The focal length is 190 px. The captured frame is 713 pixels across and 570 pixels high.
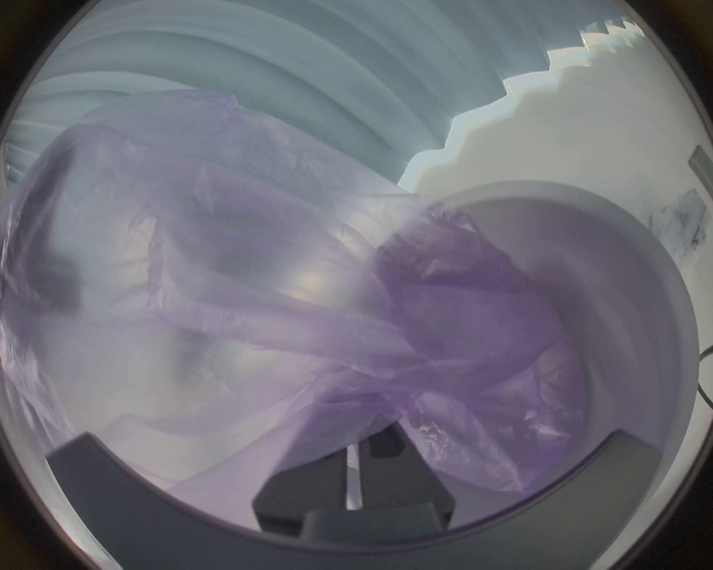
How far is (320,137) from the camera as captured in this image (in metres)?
0.383

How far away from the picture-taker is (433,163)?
447 mm

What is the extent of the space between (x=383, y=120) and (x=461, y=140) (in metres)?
0.215

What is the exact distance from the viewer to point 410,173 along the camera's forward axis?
19.79 inches

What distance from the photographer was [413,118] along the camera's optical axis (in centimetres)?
35.0

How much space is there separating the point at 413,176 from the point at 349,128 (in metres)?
0.222

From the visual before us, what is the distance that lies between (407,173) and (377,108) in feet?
0.675

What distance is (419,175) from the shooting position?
0.481m

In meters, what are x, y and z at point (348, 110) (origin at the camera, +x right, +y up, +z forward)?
(-0.017, 0.426, 0.368)

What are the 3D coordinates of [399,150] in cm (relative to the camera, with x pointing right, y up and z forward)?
(12.4, 38.6, 47.2)

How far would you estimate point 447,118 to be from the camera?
15.06 inches

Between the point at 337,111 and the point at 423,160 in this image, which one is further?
the point at 423,160

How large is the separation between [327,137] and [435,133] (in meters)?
0.270

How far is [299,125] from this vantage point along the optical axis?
34.9 centimetres

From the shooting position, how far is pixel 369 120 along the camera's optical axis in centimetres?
39.1

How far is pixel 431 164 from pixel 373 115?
200 mm

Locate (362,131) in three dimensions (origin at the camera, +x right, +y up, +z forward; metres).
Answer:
(0.018, 0.392, 0.410)

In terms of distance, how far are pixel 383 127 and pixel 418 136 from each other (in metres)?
0.092

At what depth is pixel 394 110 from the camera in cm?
34.7
